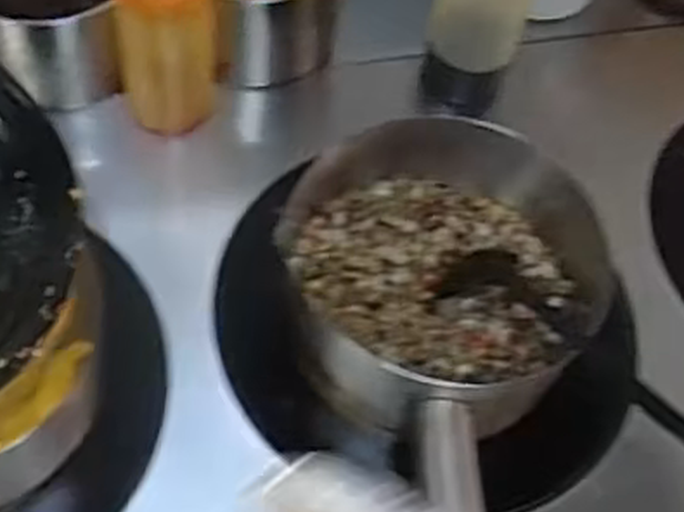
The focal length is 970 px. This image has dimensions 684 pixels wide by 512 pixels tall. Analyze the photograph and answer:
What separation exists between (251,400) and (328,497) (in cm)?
31.8

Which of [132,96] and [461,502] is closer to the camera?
[461,502]

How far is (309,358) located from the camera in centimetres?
64.4

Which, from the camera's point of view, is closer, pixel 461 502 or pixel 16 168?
pixel 16 168

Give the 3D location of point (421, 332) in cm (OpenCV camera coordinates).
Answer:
(5.3, 5.1, 67.1)

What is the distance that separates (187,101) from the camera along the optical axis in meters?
0.734

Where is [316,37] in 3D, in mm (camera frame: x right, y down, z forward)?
(-21, -176, 767)

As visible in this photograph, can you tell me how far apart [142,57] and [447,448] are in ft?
1.120

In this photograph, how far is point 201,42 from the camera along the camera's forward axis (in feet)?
2.244

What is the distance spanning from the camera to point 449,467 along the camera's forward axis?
0.571m

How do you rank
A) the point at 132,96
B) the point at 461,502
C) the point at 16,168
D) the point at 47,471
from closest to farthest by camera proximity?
the point at 16,168, the point at 461,502, the point at 47,471, the point at 132,96

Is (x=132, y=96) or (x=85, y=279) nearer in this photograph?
(x=85, y=279)

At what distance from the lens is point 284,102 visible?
0.867 metres

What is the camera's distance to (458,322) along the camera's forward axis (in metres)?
0.674

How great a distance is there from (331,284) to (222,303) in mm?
77

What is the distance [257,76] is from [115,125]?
0.129 metres

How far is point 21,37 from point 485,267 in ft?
1.269

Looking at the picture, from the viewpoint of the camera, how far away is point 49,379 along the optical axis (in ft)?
1.915

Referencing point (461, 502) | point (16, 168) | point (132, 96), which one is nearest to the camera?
point (16, 168)

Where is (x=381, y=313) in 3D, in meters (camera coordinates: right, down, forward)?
(0.026, 0.039, 0.675)

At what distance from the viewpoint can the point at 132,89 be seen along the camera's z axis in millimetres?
710

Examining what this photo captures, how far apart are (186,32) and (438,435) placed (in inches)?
12.62

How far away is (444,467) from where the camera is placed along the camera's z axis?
57.2 cm
